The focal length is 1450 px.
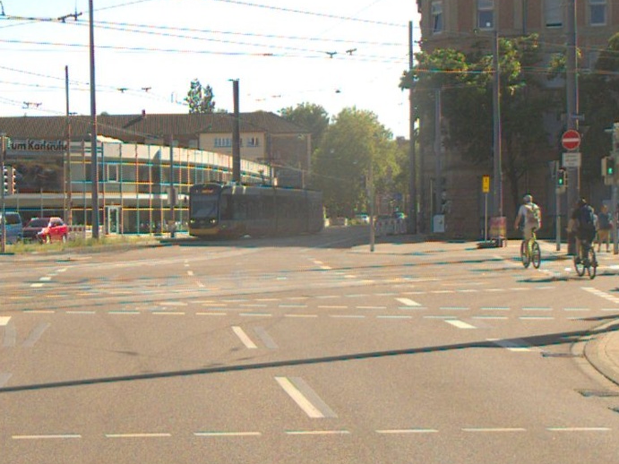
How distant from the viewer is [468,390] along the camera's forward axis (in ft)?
46.3

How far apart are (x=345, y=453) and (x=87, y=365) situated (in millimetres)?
6079

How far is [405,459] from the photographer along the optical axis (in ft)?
32.5

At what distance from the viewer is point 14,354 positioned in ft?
54.7

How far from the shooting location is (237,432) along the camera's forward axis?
1094cm

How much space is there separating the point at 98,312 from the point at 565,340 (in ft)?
24.6

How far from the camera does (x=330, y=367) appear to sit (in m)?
15.7

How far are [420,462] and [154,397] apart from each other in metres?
3.82

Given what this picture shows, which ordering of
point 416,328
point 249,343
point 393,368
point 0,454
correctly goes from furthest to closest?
point 416,328 → point 249,343 → point 393,368 → point 0,454

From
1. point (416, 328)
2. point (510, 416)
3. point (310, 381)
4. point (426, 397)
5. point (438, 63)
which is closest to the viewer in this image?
point (510, 416)

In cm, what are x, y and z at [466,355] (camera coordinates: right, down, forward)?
(180, 137, 1724)

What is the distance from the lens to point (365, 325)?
20971 mm

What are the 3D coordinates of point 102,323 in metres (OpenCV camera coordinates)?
(-2.94, 1.25, 20.49)

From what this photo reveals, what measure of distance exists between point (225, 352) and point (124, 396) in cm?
430

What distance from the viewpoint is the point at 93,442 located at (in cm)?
1032

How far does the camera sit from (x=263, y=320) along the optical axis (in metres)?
21.9

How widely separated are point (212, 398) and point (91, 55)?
6401 cm

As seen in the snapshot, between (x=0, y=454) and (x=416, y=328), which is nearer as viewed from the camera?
(x=0, y=454)

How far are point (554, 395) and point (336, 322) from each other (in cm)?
807

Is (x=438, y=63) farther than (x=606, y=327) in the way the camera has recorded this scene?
Yes

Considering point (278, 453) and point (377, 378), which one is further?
point (377, 378)

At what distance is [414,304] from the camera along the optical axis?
25.1 m

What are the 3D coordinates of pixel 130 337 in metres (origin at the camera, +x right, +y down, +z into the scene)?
(-2.36, 1.32, 19.00)
